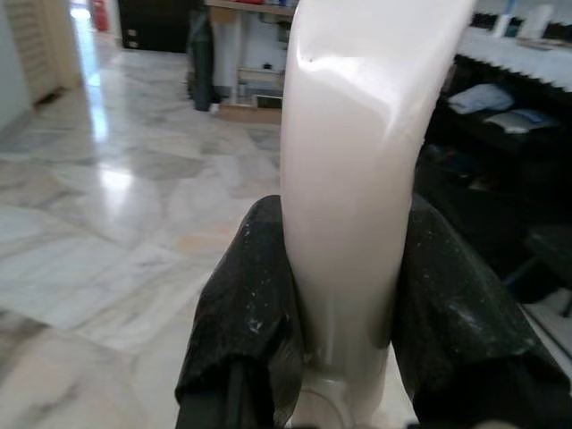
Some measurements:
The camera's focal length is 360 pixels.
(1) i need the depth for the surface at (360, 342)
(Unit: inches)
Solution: ~2.6 inches
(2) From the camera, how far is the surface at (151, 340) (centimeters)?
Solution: ~91.2 centimeters
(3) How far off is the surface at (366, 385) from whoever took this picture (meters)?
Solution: ~0.075 meters
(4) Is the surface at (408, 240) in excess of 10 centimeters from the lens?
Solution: no
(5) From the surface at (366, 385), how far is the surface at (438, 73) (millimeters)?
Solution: ~61 millimeters
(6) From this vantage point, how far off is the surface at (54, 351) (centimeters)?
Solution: ~86.5 centimeters
